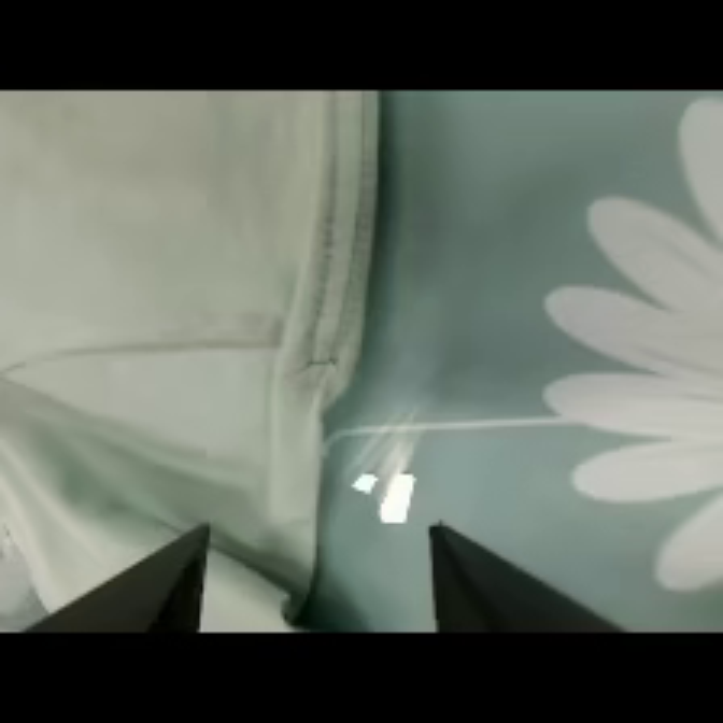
Please tell me the depth of the surface at (482, 411) as seen from the camera.

Roughly 184 mm

Please tell me the depth of the surface at (275, 230) as seen from the camera.

Roughly 185 mm

Please tell me the depth of the surface at (363, 208) as seen from the camera.

Roughly 167 mm

Please tell me the depth of the surface at (601, 175) as seen from the camera.

Roughly 138 mm

